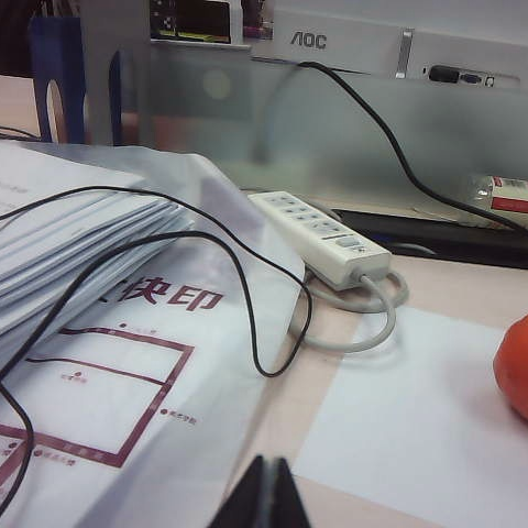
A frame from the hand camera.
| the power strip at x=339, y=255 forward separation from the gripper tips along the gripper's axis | 32.5 cm. |
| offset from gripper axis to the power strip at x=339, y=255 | Right by 2.5 cm; down by 12.7 cm. |
